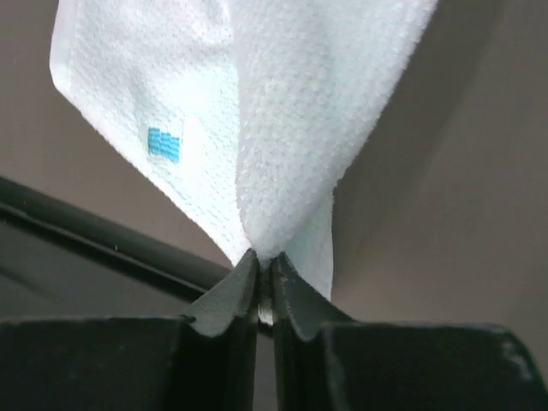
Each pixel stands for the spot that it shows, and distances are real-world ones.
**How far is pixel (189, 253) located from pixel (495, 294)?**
Looks like 19.6 cm.

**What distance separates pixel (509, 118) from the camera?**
16.2 cm.

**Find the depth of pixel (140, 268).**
That's 26.3 cm.

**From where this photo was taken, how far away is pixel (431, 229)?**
Close to 18.8 cm.

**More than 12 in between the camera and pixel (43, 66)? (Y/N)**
N.

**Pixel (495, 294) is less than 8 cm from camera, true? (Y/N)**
N.

